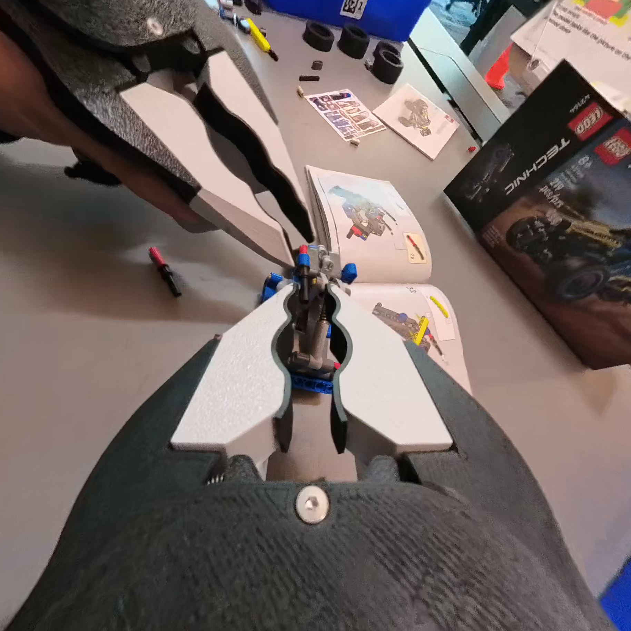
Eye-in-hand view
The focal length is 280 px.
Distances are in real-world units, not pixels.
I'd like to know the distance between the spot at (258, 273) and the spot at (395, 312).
The distance is about 11.5cm.
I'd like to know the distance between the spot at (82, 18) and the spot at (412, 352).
The distance is about 15.8cm.
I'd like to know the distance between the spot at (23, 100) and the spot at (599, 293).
The distance is about 42.3cm.
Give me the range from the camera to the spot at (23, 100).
The depth is 10.8cm.
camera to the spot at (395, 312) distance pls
I'd say 22.7cm.
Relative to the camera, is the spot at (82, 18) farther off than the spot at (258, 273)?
No
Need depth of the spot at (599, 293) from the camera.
Approximately 26.7cm.
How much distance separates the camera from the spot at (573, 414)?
About 27.1cm from the camera.
